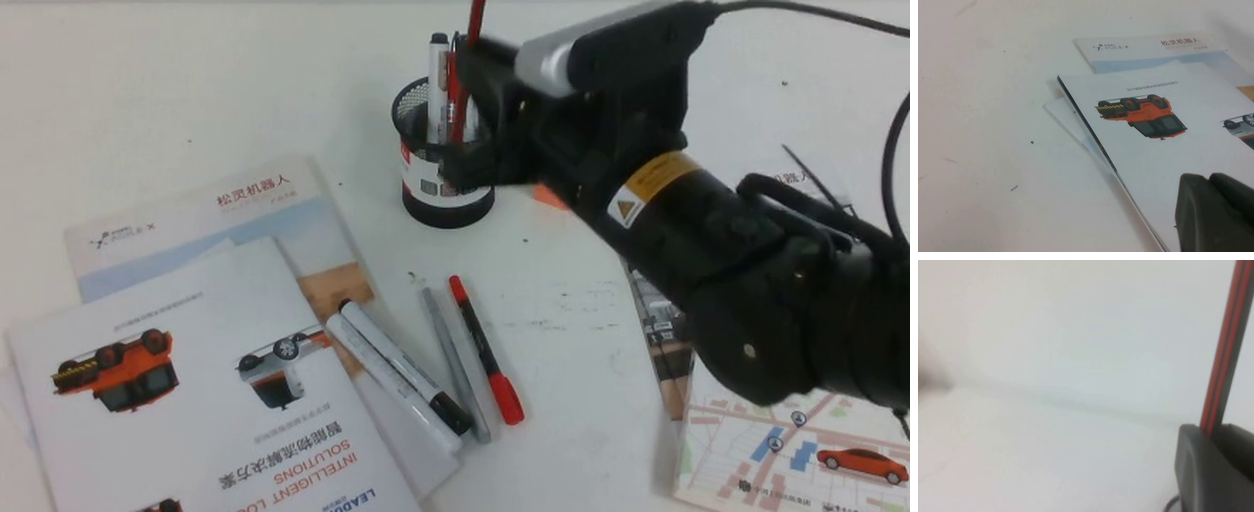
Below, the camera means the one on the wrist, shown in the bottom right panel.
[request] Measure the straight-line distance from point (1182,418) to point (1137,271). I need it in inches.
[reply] around 11.1 in
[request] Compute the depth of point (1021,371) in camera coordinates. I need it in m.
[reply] around 0.746 m
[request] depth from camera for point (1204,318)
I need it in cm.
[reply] around 49.8 cm
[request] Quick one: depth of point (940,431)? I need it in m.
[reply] around 0.715 m
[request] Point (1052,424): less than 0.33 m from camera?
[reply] no
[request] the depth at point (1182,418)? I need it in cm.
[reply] around 60.5 cm
